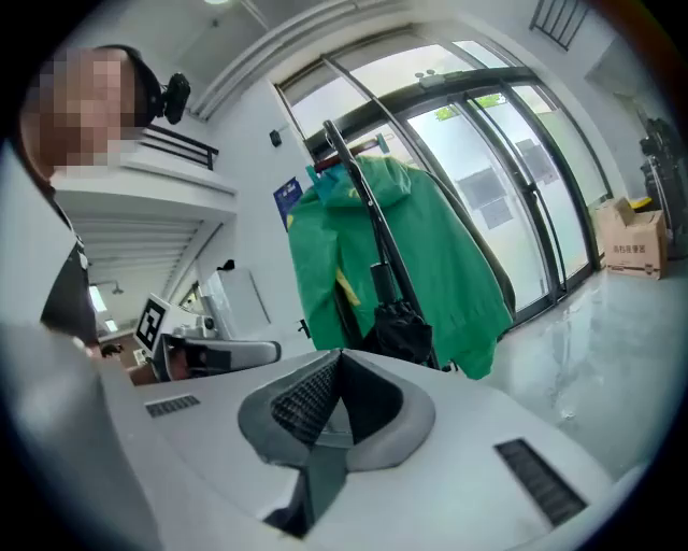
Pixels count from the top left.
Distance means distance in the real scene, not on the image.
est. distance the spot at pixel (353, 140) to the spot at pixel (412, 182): 1.657 m
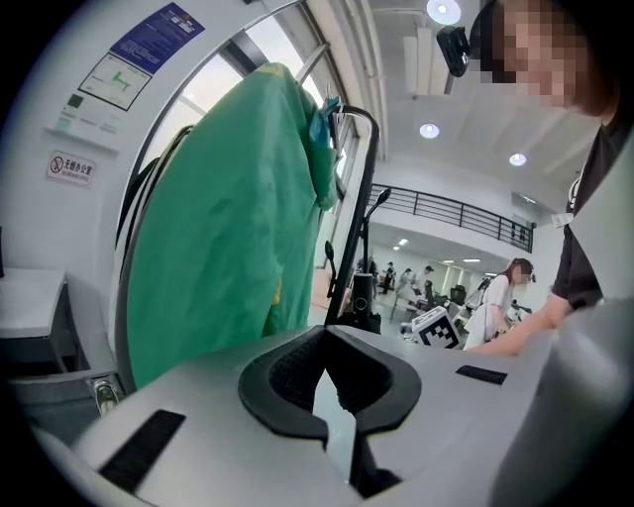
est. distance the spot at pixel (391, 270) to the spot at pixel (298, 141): 5.051 m
